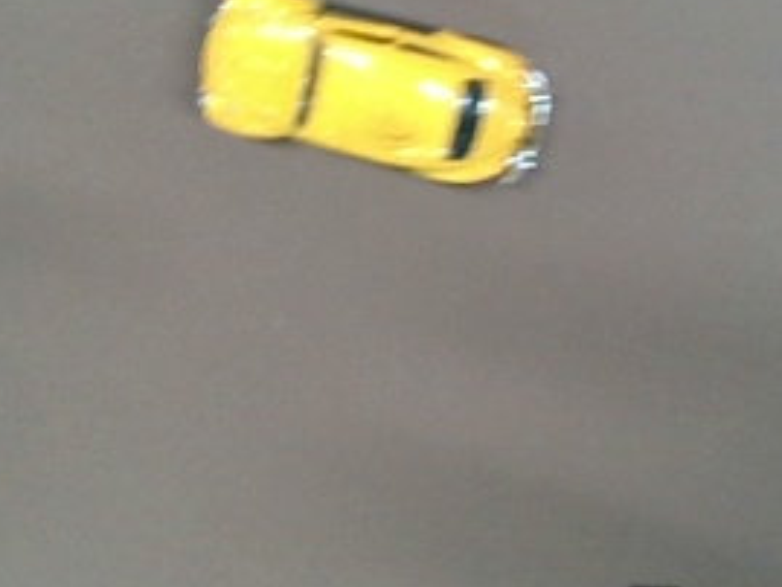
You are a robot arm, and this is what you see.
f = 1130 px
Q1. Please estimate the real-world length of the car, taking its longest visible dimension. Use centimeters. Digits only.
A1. 11.3

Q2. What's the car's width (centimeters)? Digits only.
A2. 4.4

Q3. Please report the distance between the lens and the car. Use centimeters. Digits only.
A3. 33.7

